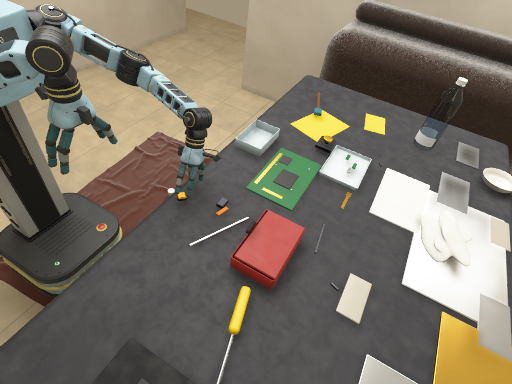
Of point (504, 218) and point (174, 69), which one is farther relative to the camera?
point (174, 69)

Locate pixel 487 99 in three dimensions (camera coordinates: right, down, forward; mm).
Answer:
(1256, -502, 1704)

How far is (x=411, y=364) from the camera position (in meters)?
0.784

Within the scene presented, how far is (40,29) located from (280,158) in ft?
2.909

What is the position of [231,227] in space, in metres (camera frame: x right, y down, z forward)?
(-0.079, 0.114, 1.009)

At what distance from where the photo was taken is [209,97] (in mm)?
2986

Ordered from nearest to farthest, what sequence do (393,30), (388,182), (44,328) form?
(44,328) < (388,182) < (393,30)

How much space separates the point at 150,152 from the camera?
2.336 metres

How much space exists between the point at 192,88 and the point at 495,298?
2.841m

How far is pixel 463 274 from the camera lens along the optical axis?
985 millimetres

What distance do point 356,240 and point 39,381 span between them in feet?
2.979

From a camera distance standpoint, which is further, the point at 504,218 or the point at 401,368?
the point at 504,218

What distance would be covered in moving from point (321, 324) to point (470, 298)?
47.3 centimetres

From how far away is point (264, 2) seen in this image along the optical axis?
2.572m

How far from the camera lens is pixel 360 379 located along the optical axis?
29.08 inches

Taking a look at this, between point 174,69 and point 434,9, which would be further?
point 174,69

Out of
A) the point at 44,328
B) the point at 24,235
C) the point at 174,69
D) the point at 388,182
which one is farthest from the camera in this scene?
the point at 174,69

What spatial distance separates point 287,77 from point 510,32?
1.583 m

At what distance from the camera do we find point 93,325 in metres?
0.758

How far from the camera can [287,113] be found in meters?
1.543

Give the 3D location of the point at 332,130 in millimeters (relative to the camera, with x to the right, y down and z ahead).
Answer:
(360, -289, 1477)

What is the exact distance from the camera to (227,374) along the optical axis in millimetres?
720

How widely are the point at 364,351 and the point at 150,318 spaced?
0.544m
